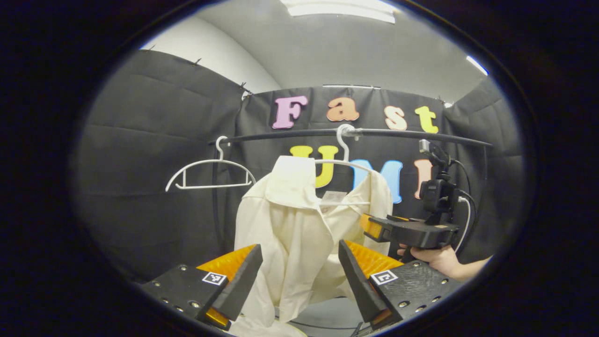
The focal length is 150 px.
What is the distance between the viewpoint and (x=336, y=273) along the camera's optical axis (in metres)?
0.319

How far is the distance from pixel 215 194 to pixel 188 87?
3.309ft

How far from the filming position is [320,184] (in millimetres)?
942

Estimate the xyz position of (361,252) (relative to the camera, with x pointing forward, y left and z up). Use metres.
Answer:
(0.112, -0.058, -0.088)

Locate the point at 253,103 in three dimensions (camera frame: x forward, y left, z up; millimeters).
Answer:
(1260, 449, 732)

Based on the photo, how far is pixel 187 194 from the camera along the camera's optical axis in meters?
0.783

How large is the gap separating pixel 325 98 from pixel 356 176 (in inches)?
28.70

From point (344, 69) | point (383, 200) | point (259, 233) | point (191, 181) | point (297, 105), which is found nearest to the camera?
point (259, 233)

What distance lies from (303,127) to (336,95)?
0.399 m

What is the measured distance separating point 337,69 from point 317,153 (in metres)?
2.016

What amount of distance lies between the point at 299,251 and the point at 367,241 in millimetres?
185

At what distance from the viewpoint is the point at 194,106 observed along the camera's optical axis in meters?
0.835

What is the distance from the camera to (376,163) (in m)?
0.782

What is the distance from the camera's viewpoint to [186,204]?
2.481 ft

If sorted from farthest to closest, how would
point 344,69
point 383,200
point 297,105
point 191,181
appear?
point 344,69
point 297,105
point 191,181
point 383,200

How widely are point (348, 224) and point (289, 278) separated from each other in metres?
0.233

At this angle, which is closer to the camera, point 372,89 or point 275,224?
point 275,224

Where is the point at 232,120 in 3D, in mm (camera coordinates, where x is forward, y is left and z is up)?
(1197, 617, 518)

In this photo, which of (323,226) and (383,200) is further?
(383,200)

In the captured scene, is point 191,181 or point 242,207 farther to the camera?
point 191,181

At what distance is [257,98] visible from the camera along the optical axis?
1.260 m

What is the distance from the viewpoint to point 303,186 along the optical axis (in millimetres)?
284

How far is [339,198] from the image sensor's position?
0.347m
